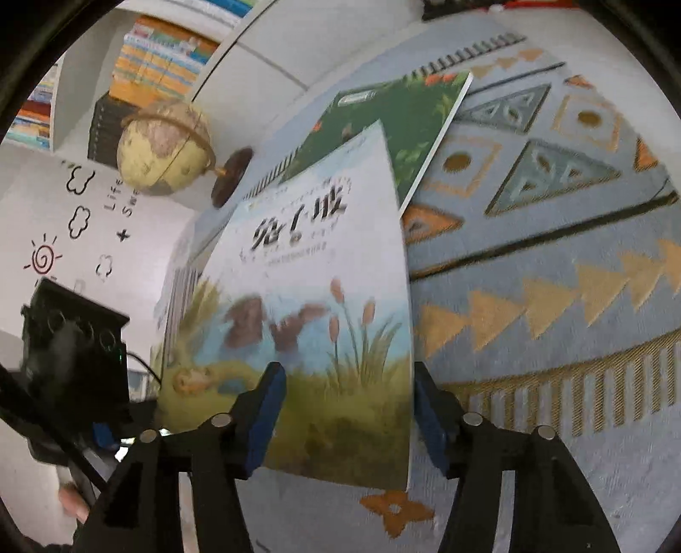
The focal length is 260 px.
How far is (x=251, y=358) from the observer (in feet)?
0.520

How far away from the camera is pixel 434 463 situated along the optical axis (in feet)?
0.234

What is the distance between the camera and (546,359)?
82 mm

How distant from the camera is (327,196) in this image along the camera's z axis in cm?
17.3

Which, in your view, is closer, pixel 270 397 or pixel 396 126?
pixel 270 397

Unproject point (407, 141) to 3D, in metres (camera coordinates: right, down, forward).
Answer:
(0.042, -0.104, 0.146)

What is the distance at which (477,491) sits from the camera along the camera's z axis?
0.150 feet

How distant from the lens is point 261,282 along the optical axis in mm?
178

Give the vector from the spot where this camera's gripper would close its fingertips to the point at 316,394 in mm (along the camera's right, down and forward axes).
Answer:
(-15, 10, -5)

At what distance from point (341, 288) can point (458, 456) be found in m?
0.099

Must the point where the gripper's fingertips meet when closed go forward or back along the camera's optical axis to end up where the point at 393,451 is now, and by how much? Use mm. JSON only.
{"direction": "back", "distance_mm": 32}

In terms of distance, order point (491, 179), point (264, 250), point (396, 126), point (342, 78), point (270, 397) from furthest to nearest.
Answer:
1. point (342, 78)
2. point (264, 250)
3. point (396, 126)
4. point (491, 179)
5. point (270, 397)

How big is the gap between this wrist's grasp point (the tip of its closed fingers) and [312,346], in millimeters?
22

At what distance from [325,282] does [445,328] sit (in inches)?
2.70

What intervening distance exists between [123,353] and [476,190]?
0.880 ft

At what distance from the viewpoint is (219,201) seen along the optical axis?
0.439 meters

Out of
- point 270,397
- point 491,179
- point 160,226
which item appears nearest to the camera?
point 270,397

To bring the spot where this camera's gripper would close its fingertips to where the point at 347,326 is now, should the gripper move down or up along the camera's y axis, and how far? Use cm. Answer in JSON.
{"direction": "up", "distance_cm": 2.3}

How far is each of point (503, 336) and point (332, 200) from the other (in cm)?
13.3

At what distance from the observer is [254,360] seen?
6.16 inches

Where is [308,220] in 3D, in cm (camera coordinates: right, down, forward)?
(-2.4, -5.6, 17.5)

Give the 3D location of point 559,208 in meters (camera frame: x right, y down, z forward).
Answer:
(0.102, -0.043, 0.087)

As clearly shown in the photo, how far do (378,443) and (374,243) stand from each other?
3.91 inches

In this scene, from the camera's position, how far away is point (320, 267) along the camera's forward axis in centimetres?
15.1

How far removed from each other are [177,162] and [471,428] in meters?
0.467

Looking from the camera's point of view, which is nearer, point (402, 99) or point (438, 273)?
point (438, 273)
